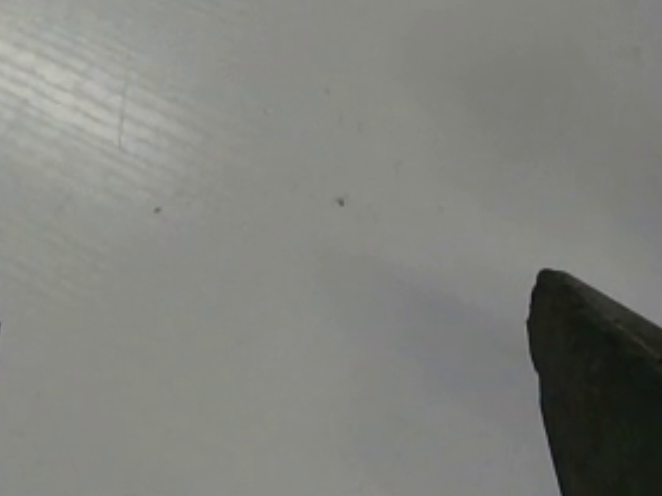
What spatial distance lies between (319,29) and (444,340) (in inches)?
4.04

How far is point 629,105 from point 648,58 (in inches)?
0.55

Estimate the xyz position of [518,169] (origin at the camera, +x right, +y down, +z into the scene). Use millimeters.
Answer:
(55, -23, 275)

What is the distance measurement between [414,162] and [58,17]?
0.388 feet

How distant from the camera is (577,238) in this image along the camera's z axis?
278mm

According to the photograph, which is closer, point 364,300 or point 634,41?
point 634,41

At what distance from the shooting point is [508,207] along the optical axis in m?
0.278

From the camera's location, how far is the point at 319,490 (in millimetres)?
315

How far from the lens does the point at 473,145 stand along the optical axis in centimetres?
27.4

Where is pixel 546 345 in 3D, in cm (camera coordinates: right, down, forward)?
(3.2, 1.4, 14.0)

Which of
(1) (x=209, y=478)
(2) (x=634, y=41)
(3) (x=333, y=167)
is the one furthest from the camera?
(1) (x=209, y=478)

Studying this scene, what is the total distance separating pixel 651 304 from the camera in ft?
0.921

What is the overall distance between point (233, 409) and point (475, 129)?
0.121 m

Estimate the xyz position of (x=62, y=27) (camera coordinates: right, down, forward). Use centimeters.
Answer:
(-8.3, -6.9, 28.2)

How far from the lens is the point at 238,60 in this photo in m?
0.277

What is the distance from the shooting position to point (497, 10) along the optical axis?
10.33 inches

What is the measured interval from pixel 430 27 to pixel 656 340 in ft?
0.562

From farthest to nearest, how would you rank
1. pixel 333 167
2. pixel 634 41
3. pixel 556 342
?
pixel 333 167
pixel 634 41
pixel 556 342

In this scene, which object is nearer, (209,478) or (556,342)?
(556,342)

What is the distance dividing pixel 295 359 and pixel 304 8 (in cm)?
11.1

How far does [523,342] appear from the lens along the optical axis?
0.290m

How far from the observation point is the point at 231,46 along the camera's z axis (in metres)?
0.276

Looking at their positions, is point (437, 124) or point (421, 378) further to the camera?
point (421, 378)
